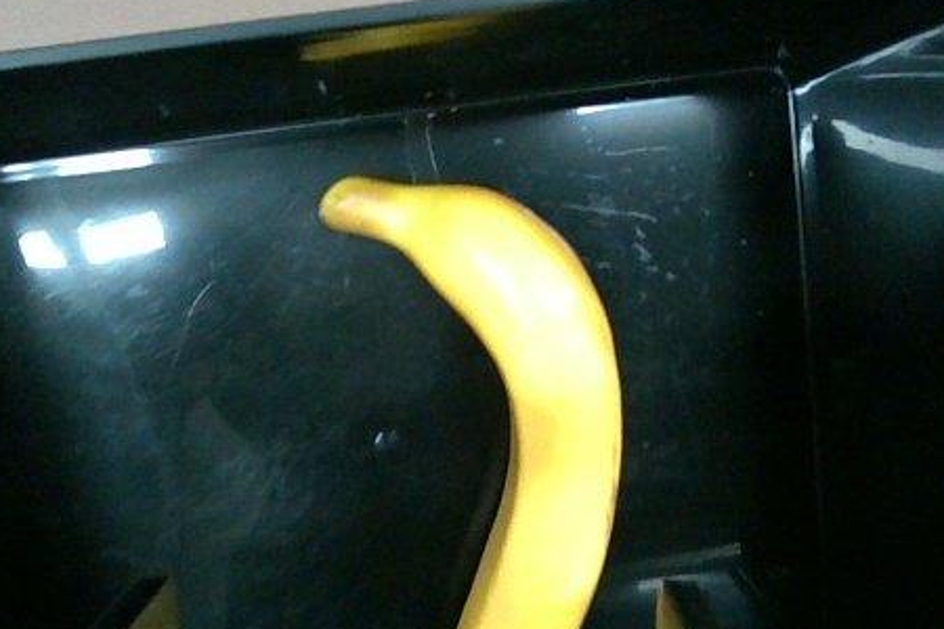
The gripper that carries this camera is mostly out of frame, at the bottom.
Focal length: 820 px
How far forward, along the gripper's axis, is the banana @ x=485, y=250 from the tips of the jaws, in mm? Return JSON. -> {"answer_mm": 79}
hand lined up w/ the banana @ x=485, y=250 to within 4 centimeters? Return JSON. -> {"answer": false}
